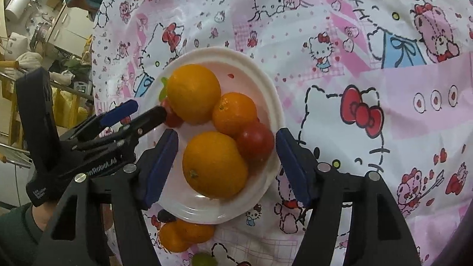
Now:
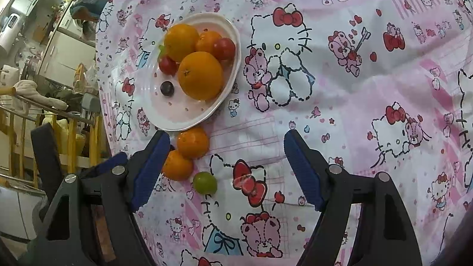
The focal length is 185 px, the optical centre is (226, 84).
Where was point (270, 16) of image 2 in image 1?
[337, 98]
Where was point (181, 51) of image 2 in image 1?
[191, 114]
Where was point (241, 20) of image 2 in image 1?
[290, 81]
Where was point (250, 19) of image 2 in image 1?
[305, 89]
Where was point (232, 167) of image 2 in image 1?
[235, 262]
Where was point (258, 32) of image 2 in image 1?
[313, 120]
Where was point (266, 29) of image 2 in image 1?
[327, 120]
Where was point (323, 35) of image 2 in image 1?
[400, 170]
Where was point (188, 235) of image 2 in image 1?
out of view
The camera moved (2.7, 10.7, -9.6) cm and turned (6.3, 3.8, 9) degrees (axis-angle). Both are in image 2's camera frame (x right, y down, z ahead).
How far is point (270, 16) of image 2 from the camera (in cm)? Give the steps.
Match in image 1: (337, 98)
Lens distortion: too large to triangulate
Estimated depth ≈ 23.4 cm
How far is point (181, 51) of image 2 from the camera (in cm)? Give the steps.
Match in image 1: (191, 114)
Lens distortion: small
Corrected for the turn = (191, 114) rotated by (-6.3, -3.8, -9) degrees = (184, 142)
Shift in y = 142 - 51 = 91 px
Pixels from centre = 142 - 84 = 58 px
Depth = (focal length · move down - pixels from centre · move ahead) / shift = (185 · 10.7 - 58 · (-9.6)) / 91 = (1979.5 - (-556.8)) / 91 = 2536.3 / 91 = 27.9 cm
